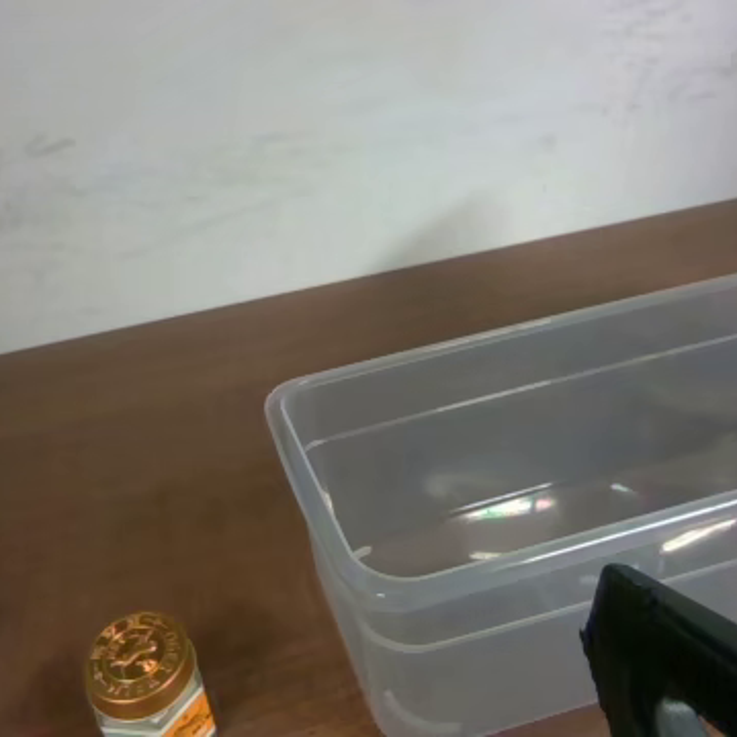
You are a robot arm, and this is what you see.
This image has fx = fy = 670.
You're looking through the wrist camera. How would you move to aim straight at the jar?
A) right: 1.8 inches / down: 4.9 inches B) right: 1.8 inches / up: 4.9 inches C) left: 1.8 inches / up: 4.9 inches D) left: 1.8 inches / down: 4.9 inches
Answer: D) left: 1.8 inches / down: 4.9 inches
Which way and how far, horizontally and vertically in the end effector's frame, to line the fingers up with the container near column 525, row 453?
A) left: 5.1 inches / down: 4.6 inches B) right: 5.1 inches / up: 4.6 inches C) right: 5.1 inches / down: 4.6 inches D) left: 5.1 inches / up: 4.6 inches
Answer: C) right: 5.1 inches / down: 4.6 inches
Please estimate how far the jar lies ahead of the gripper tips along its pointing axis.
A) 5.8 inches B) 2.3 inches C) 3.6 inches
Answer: C) 3.6 inches
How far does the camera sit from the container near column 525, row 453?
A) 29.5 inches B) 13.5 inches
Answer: B) 13.5 inches
